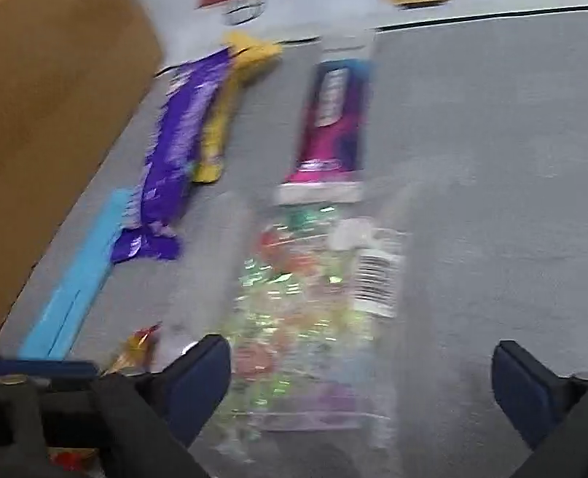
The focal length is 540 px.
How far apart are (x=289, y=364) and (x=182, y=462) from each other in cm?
13.3

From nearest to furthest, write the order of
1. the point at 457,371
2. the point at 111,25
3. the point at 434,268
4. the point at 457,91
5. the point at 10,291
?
1. the point at 457,371
2. the point at 434,268
3. the point at 10,291
4. the point at 457,91
5. the point at 111,25

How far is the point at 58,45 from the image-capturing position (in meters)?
0.279

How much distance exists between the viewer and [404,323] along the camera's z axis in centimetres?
19.9

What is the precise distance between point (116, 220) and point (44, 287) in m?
0.053

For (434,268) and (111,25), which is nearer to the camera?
(434,268)

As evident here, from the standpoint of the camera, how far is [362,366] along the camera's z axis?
0.192 m

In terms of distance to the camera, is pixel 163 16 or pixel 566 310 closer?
pixel 566 310

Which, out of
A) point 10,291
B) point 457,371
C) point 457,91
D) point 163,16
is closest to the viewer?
point 457,371

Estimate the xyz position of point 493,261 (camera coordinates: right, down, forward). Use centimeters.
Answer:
(7.9, 0.9, 20.5)

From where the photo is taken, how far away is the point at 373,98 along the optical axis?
0.983ft

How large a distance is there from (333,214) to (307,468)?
0.116 m

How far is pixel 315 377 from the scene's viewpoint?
0.195m

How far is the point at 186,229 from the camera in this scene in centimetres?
26.7

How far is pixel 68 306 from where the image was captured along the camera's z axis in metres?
0.245

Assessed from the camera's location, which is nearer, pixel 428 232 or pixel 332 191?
pixel 428 232

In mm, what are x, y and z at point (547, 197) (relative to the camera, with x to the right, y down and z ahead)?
(110, -18, 218)

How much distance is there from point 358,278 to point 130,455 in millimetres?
157

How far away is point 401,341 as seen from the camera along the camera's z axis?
195 millimetres

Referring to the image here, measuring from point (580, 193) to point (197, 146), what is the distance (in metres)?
0.185

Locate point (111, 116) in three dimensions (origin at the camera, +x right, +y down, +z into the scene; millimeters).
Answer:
(-120, -78, 335)

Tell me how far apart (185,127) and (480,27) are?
0.201m

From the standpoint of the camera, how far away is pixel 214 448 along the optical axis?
18.3 centimetres
